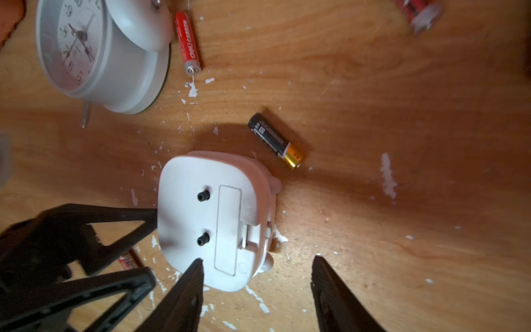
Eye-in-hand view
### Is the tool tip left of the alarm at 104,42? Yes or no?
no

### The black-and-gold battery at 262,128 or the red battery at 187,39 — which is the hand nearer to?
the black-and-gold battery

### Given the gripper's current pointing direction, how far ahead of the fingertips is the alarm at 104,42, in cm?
10.0 cm

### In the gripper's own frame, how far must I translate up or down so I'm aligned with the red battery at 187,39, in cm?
up by 10.4 cm

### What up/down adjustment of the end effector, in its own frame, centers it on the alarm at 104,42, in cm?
up by 10.1 cm

